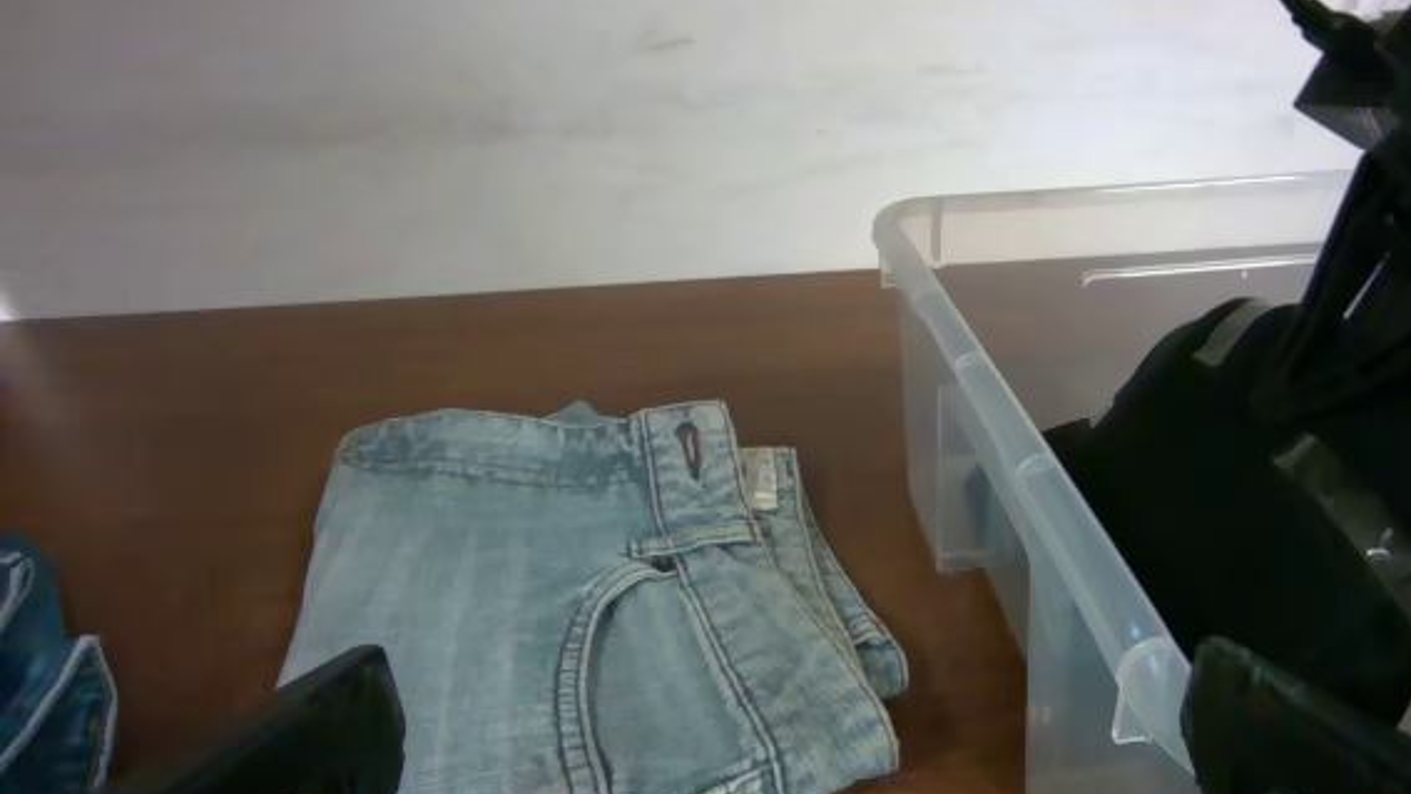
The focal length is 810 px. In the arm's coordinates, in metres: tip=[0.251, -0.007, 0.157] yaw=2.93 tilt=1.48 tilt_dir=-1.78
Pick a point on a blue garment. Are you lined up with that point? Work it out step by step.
Blue garment: pixel (58, 688)
Going straight down, the gripper lands: below the picture
Offset right in the picture ~ -0.237 m
Offset up in the picture ~ 0.105 m
Picture right, in the arm's axes = (cos(yaw), sin(yaw)) = (cos(2.93), sin(2.93)) = (-0.978, 0.210)
Picture up, in the arm's axes = (-sin(yaw), cos(yaw)) = (-0.210, -0.978)
Move = offset right * picture right + offset up * picture up = -0.237 * (-0.978, 0.210) + 0.105 * (-0.210, -0.978) = (0.210, -0.152) m
New position = tip + move = (0.251, -0.007) + (0.210, -0.152) = (0.461, -0.159) m
Distance to move = sqrt(0.210**2 + (-0.152)**2) = 0.259 m
Lined up (within 0.02 m)? 0.259 >= 0.02, so no
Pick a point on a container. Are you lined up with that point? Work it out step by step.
Container: pixel (1048, 277)
Going straight down, the gripper lands: below the picture
Offset right in the picture ~ 0.112 m
Offset up in the picture ~ 0.276 m
Picture right, in the arm's axes = (cos(yaw), sin(yaw)) = (cos(2.93), sin(2.93)) = (-0.978, 0.210)
Picture up, in the arm's axes = (-sin(yaw), cos(yaw)) = (-0.210, -0.978)
Move = offset right * picture right + offset up * picture up = 0.112 * (-0.978, 0.210) + 0.276 * (-0.210, -0.978) = (-0.167, -0.246) m
New position = tip + move = (0.251, -0.007) + (-0.167, -0.246) = (0.084, -0.253) m
Distance to move = sqrt((-0.167)**2 + (-0.246)**2) = 0.297 m
Lined up (within 0.02 m)? 0.297 >= 0.02, so no
